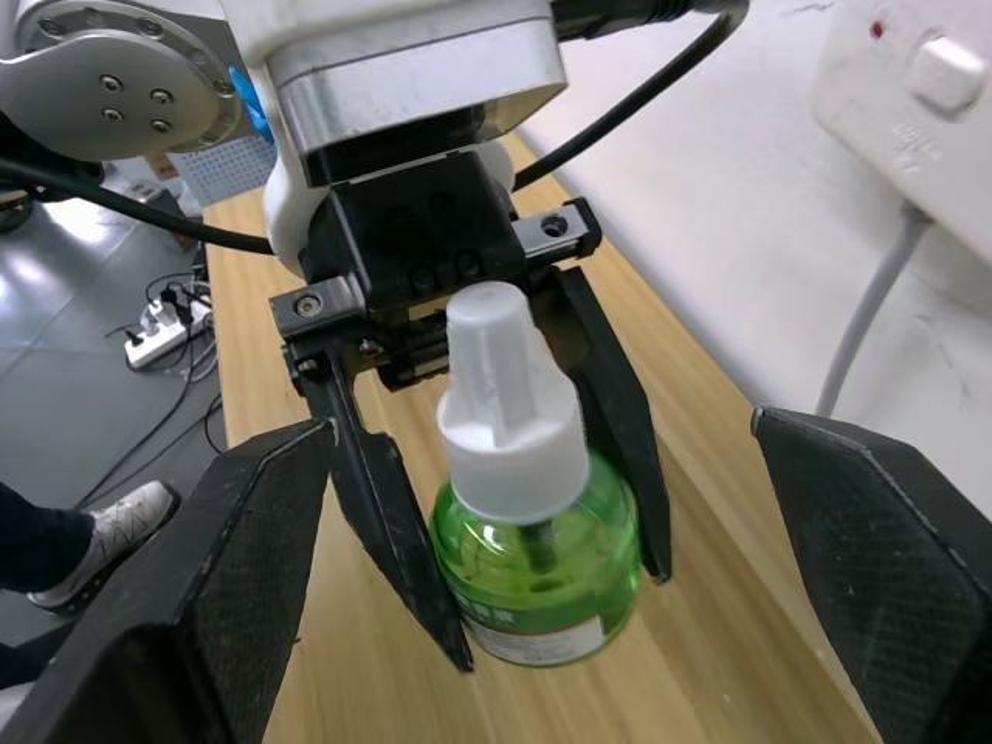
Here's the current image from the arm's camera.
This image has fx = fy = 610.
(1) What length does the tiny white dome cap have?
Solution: 0.042m
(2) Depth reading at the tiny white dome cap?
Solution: 0.099m
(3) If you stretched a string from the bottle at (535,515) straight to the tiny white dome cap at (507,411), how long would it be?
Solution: 0.020m
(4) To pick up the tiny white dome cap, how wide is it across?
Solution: 0.025m
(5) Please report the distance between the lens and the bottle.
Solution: 0.106m
